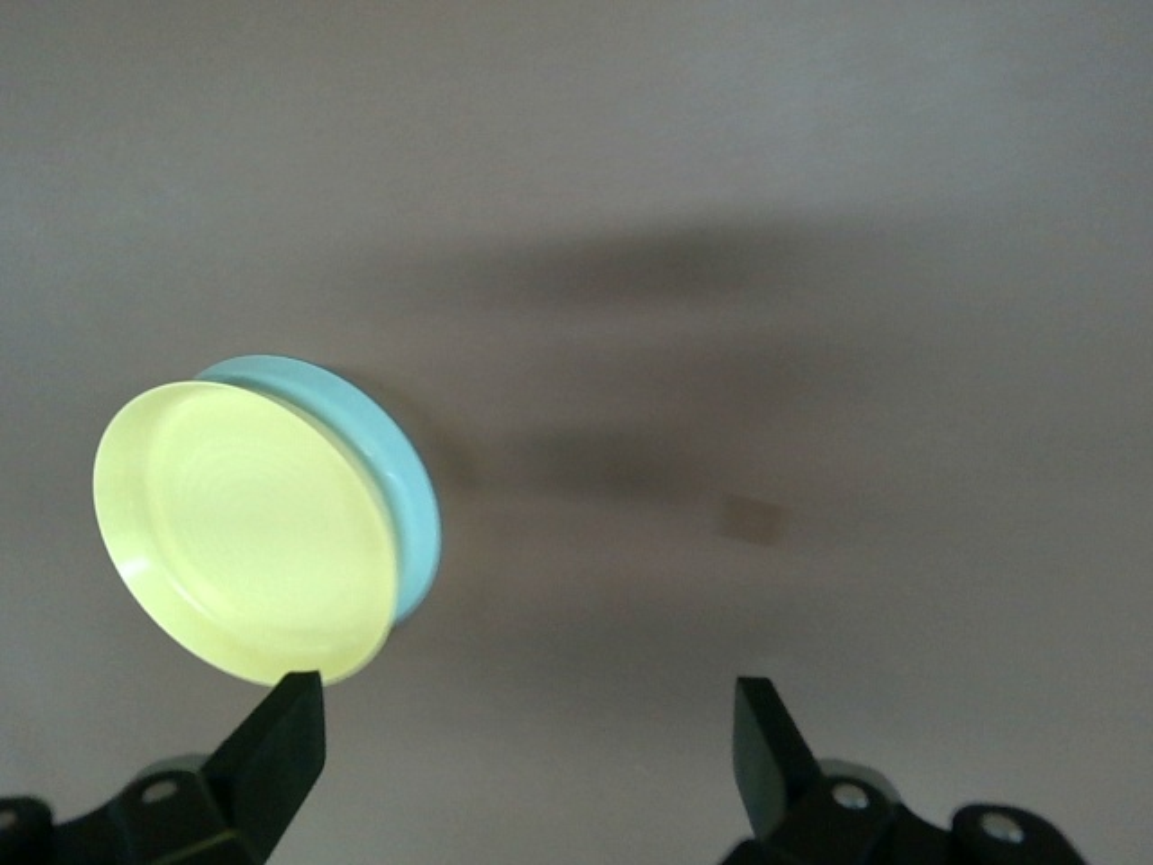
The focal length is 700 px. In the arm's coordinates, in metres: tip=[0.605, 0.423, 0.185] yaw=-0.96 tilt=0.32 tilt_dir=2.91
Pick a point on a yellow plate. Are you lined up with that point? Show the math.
Yellow plate: at (245, 532)
Spot straight below the gripper: (649, 431)
Error right in the image ≈ -0.217 m
Error up in the image ≈ -0.062 m
Image right, in the arm's axes = (cos(yaw), sin(yaw)) = (cos(-0.96), sin(-0.96)) = (0.574, -0.819)
Image up, in the arm's axes = (-sin(yaw), cos(yaw)) = (0.819, 0.574)
Move = error right * image right + error up * image up = -0.217 * (0.574, -0.819) + (-0.062) * (0.819, 0.574) = (-0.175, 0.142) m
Target = tip + move = (0.605, 0.423) + (-0.175, 0.142) = (0.430, 0.565) m
Length of the move = sqrt((-0.175)^2 + 0.142^2) = 0.225 m
Lined up (within 0.02 m)? 0.225 >= 0.02, so no
